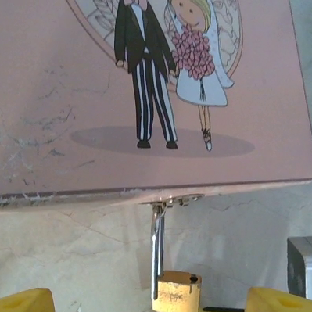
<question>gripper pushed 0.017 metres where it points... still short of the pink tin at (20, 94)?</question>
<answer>Yes.</answer>
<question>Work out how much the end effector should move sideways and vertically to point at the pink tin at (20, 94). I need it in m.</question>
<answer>left 0.040 / up 0.057</answer>
